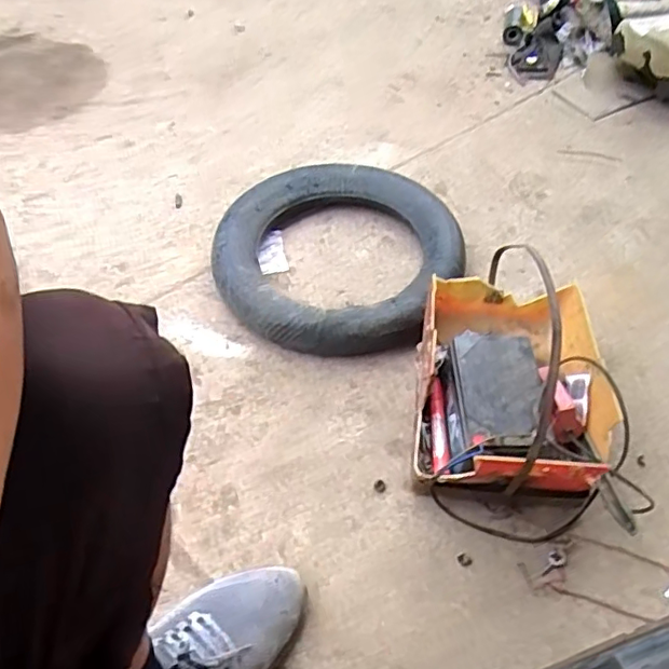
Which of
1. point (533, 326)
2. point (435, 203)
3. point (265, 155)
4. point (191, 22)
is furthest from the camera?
point (191, 22)

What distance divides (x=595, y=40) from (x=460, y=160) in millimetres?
465

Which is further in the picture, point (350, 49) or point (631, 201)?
point (350, 49)

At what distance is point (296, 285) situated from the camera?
939mm

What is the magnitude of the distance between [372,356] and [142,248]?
416 millimetres

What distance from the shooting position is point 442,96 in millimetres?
1241

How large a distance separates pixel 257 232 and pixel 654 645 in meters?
0.742

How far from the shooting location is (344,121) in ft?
4.016

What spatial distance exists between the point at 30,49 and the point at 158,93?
0.406 m

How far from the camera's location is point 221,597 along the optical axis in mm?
631

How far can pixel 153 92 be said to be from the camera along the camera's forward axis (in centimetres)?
130.8

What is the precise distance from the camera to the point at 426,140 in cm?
116.2

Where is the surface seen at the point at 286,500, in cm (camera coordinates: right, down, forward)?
(-5.7, 19.6, 73.9)

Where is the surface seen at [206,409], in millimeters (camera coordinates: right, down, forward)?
(-166, 97, 808)

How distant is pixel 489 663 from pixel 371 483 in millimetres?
223

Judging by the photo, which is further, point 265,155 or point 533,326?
point 265,155

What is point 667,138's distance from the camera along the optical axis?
115.5 centimetres

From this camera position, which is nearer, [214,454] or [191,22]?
[214,454]

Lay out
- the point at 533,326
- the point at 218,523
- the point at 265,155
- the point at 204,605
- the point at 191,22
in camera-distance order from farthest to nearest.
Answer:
the point at 191,22 → the point at 265,155 → the point at 533,326 → the point at 218,523 → the point at 204,605

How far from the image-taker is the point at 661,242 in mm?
998

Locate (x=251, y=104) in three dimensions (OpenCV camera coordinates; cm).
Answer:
(-16.6, -46.4, 125.6)

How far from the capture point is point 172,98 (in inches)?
51.07

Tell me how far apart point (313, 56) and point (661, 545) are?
3.765ft
